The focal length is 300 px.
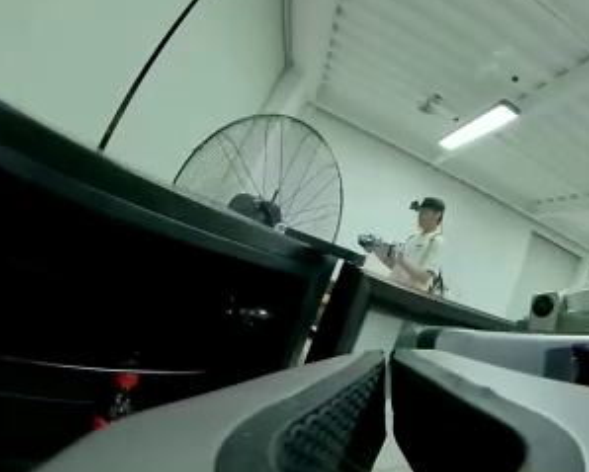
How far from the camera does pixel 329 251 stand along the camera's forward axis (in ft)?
1.128

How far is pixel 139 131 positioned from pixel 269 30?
1457mm

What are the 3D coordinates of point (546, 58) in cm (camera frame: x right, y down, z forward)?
(179.7, -133.8, 145.7)

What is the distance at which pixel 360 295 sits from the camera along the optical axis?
310 millimetres

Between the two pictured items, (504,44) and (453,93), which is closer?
(504,44)

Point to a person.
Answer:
(423, 243)

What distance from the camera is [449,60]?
2123mm

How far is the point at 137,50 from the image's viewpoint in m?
1.044

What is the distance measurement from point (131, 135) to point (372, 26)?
222.0 centimetres

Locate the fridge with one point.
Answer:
(105, 318)

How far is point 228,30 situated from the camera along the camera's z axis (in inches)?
62.25

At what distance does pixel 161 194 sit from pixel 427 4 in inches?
97.53

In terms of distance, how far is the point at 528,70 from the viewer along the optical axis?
1674 mm

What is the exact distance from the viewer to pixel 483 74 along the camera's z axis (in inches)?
80.03

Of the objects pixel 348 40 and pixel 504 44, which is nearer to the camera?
pixel 504 44

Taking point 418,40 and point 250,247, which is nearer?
point 250,247

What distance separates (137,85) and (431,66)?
246.0 centimetres

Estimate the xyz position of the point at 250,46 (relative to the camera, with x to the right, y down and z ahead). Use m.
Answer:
(-0.382, -1.341, 1.965)

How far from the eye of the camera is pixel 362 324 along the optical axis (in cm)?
32.8
